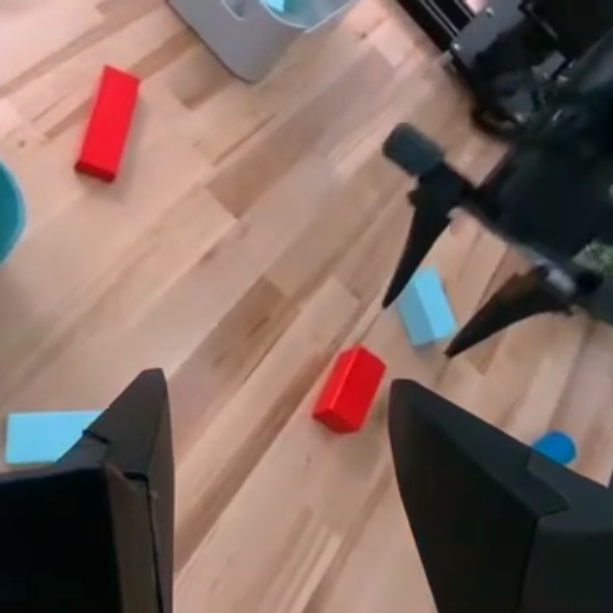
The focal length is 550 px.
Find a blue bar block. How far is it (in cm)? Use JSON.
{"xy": [426, 312], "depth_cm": 47.5}
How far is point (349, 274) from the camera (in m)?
0.488
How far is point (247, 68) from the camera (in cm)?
48.3
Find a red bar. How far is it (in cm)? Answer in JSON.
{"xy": [120, 85], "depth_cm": 42.1}
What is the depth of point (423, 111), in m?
0.600
